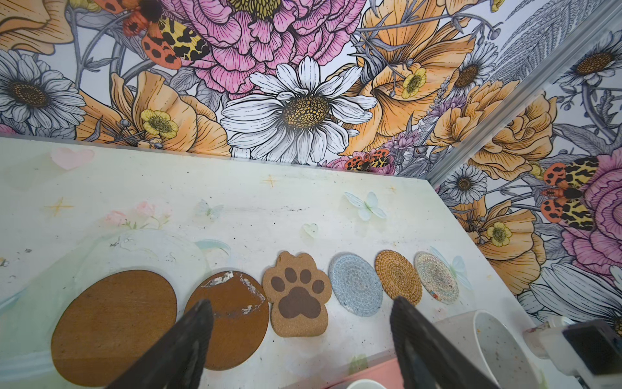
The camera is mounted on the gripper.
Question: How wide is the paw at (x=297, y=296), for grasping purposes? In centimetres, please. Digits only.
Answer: 11

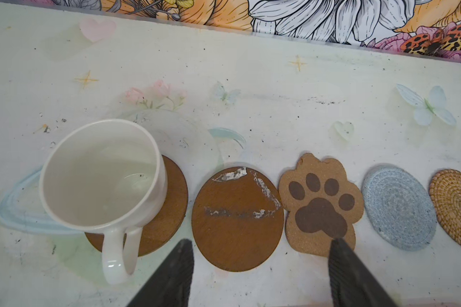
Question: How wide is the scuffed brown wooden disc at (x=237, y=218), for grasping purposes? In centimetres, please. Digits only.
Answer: 11

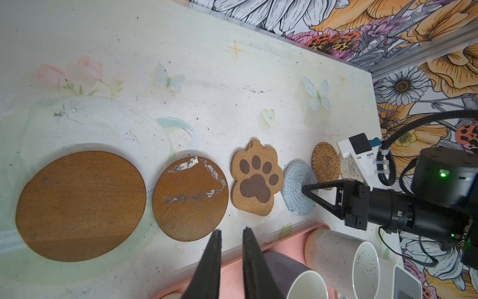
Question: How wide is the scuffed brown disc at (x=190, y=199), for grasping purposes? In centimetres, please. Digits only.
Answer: 11

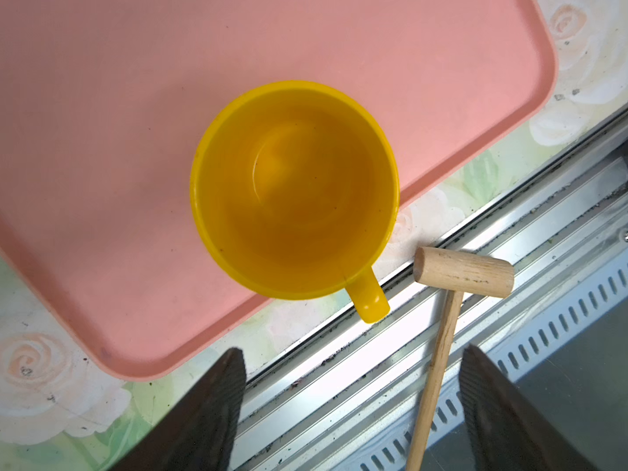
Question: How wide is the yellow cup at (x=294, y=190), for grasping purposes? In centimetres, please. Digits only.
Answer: 8

